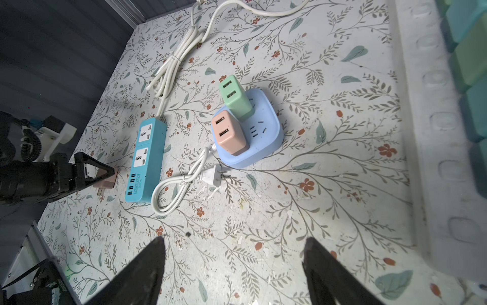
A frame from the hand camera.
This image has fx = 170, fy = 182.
From the camera's view, which side of the pale blue square socket block at (266, 139), right or left, is farther from the gripper? right
From the camera's view, if the gripper moved a little rightward, would the space between it and the pale blue square socket block at (266, 139) get smaller or larger? smaller
